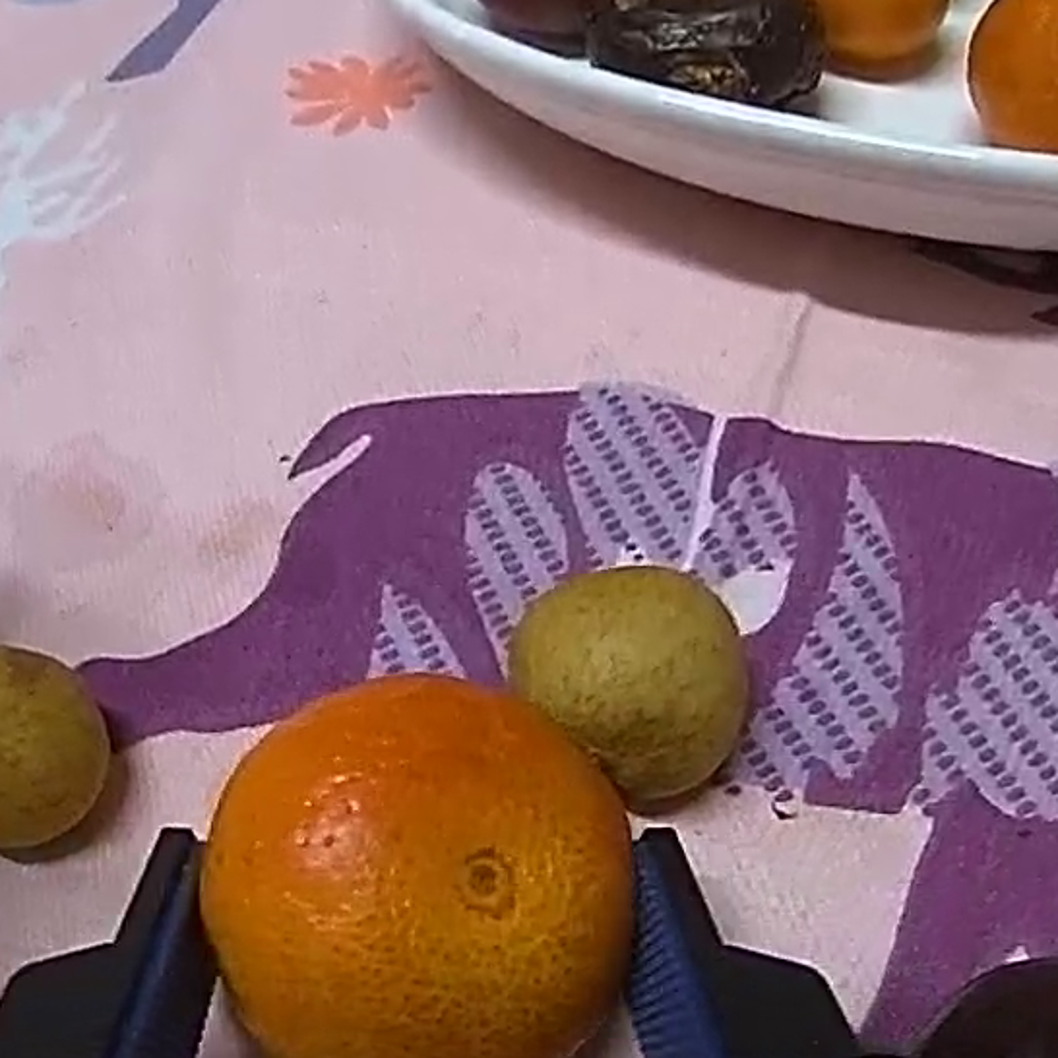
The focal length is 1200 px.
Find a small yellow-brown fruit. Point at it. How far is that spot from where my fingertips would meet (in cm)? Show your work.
Where the fingertips would meet: pixel (432, 890), depth ≈ 12.9 cm
Small yellow-brown fruit: pixel (630, 686), depth ≈ 12.1 cm
Forward = object depth − fingertip depth = 12.1 − 12.9 = -0.8 cm
Right of the fingertips ≈ 2.0 cm
Down from the fingertips ≈ -2.4 cm
Distance = √(forward² + right² + down²) = √((-0.8)² + 2.0² + (-2.4)²) = 3.2 cm
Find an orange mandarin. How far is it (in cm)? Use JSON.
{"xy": [421, 894], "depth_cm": 10.1}
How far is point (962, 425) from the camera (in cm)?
15.7
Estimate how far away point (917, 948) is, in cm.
11.8
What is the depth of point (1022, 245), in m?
0.160
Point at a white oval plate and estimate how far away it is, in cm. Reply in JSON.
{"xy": [902, 173], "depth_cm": 14.9}
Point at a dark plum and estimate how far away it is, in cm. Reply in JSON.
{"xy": [1057, 1055], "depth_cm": 8.7}
